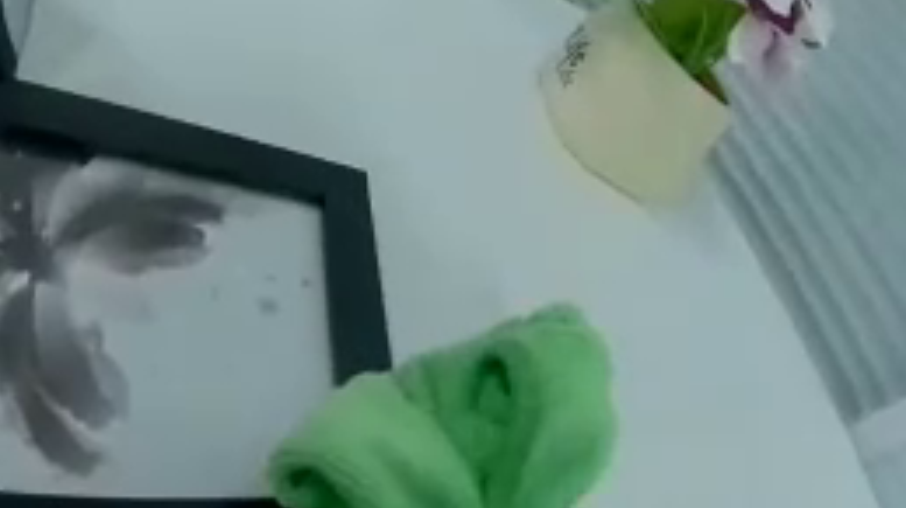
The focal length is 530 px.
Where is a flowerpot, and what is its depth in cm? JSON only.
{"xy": [624, 103], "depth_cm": 27.3}
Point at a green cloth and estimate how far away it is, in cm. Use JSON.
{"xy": [459, 460], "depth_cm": 9.8}
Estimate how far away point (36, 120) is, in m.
0.102
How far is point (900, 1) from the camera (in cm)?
35.3
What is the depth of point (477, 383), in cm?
10.6
